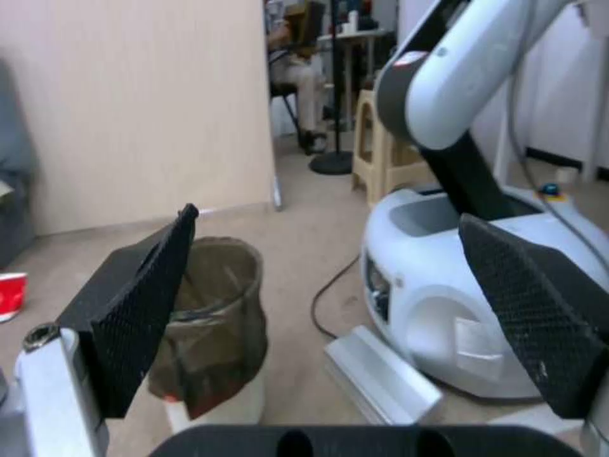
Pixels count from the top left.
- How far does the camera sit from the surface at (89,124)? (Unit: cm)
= 143.3
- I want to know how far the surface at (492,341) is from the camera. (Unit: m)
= 0.560
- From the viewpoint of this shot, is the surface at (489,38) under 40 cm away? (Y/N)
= N
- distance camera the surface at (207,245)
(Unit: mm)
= 684
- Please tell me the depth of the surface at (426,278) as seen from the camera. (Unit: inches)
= 24.4
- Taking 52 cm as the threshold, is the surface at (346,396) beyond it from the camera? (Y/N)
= Y
